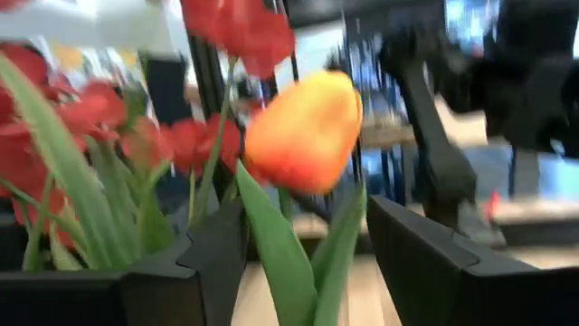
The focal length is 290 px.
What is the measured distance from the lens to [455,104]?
0.37 metres

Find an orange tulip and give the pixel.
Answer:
(303, 131)

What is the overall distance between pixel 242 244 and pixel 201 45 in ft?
1.49

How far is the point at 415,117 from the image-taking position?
0.52 m

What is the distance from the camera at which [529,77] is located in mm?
279

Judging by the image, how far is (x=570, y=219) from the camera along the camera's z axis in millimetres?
508

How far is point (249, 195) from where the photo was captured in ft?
0.34

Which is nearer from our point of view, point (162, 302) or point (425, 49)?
point (162, 302)

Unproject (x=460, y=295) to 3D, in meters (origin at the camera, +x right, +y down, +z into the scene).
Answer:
(0.036, 0.028, 0.061)

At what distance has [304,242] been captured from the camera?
578 mm

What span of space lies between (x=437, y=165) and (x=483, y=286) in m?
0.46

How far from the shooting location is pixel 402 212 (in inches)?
3.51

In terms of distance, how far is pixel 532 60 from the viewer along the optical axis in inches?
10.69

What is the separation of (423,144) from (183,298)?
1.680 ft

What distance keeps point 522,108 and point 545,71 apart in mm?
39

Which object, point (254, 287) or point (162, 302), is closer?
point (162, 302)

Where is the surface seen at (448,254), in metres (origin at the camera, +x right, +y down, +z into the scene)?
(0.036, 0.021, 0.064)

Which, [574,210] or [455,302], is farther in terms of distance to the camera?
[574,210]
